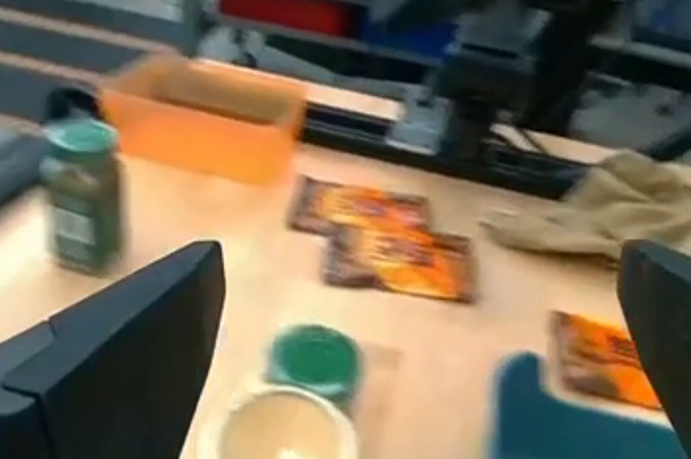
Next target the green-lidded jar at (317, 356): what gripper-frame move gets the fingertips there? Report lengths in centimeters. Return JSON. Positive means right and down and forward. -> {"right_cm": -3.0, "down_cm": 12.7, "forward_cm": 14.9}
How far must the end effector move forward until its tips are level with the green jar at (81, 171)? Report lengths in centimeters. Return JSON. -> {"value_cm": 31.3}
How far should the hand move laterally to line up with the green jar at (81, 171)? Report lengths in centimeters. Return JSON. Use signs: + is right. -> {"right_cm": -20.2}
